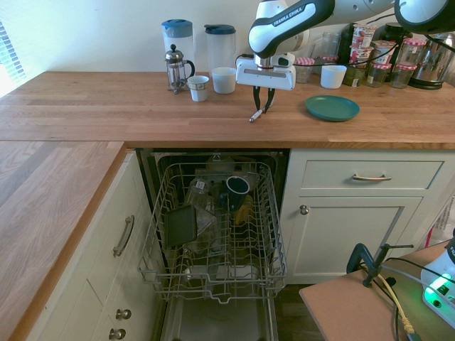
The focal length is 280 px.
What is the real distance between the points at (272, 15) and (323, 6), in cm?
23.8
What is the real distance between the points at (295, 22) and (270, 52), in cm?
10.6
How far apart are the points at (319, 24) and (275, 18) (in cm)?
11.2
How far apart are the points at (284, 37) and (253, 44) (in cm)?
9.4
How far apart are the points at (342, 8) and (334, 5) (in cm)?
1.7
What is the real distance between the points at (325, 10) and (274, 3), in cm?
24.1
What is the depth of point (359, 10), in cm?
57.7
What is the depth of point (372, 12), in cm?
57.6
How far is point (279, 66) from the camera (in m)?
0.88
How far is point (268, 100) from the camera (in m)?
0.98
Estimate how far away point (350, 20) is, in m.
0.61
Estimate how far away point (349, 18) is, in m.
0.60
